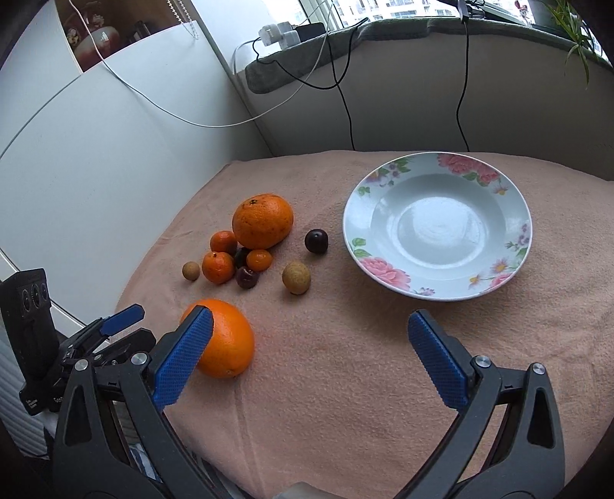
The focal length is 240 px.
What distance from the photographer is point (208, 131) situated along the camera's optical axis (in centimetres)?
46.6

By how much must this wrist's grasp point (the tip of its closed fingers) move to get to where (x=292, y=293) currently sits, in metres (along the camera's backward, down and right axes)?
(-0.089, 0.011, -0.016)

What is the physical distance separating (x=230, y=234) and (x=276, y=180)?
133 millimetres

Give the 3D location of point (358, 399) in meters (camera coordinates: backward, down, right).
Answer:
(-0.137, 0.111, 0.036)

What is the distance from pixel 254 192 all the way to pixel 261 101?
292 mm

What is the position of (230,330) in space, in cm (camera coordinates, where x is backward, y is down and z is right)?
(-16.6, 6.8, -6.0)

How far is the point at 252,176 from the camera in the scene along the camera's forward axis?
0.426 meters

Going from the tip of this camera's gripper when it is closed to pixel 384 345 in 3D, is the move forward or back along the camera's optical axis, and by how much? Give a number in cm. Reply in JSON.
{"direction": "forward", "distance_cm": 2.9}

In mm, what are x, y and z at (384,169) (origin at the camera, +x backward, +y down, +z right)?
(-245, -81, 85)

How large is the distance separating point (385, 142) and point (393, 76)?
15.0 centimetres

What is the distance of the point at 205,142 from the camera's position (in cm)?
46.4

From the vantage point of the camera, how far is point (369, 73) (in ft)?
1.126

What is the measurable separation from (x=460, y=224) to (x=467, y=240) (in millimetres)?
20

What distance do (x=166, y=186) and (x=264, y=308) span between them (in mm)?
354

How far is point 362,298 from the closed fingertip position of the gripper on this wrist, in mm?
79

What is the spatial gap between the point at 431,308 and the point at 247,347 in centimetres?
14.8

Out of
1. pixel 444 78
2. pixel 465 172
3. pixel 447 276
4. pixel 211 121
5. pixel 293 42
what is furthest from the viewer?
pixel 211 121

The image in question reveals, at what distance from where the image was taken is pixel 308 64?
0.375 m

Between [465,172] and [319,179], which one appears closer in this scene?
[465,172]

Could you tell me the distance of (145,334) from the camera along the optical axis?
133 mm

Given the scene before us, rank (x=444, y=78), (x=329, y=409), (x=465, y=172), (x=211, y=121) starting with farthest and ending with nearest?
(x=211, y=121) > (x=444, y=78) > (x=465, y=172) > (x=329, y=409)

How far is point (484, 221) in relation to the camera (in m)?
0.180

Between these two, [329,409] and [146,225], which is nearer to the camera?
[329,409]

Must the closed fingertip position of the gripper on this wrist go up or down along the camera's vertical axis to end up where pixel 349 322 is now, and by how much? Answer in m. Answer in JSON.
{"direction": "down", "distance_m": 0.028}

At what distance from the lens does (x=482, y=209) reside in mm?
186

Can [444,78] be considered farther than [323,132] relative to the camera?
No

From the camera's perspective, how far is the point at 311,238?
0.239m
